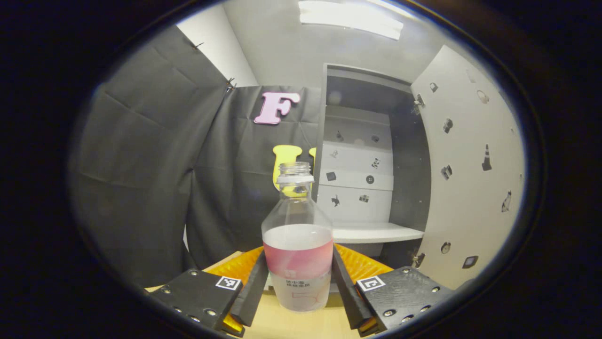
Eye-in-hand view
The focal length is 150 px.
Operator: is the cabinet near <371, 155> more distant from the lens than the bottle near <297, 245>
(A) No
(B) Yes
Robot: B
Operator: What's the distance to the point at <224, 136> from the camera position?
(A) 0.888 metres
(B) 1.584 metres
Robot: A
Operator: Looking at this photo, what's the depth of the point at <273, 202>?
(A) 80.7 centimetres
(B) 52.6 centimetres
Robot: A
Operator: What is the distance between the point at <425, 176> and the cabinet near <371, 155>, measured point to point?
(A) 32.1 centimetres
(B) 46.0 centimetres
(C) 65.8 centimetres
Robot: A
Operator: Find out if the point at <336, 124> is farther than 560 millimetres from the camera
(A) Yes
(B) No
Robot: A
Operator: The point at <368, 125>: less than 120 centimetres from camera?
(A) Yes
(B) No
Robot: A
